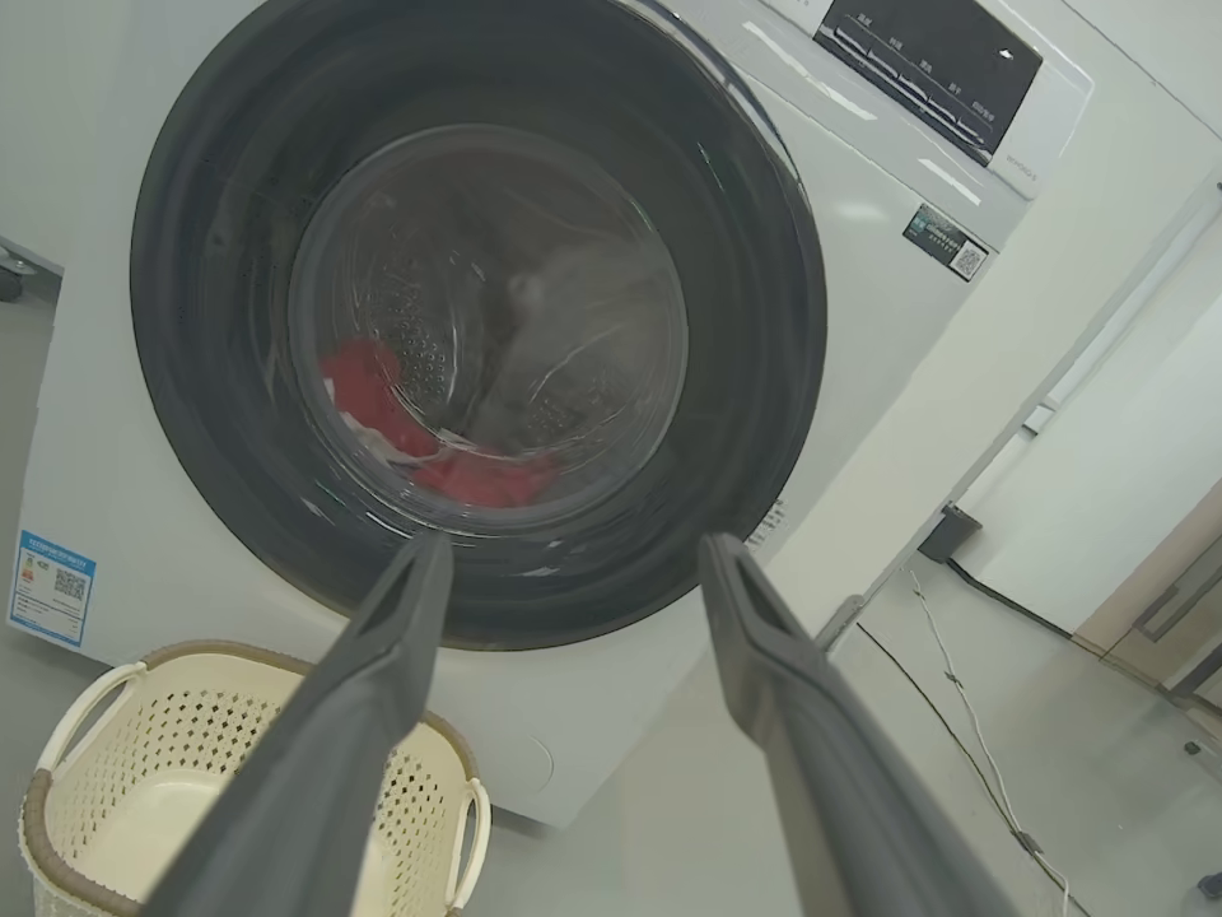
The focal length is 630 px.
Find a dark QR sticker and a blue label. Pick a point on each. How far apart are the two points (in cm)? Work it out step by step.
Dark QR sticker: pixel (943, 241), depth ≈ 41.1 cm
Blue label: pixel (52, 587), depth ≈ 49.6 cm
Gap in the image plane ≈ 71.2 cm
Depth gap = 49.6 - 41.1 = 8.5 cm
Distance = √(gap in the image plane² + depth gap²) = √(71.2² + 8.5²) = 71.7 cm
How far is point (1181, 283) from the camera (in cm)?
237.5
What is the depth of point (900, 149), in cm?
39.4
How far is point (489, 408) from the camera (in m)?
0.506
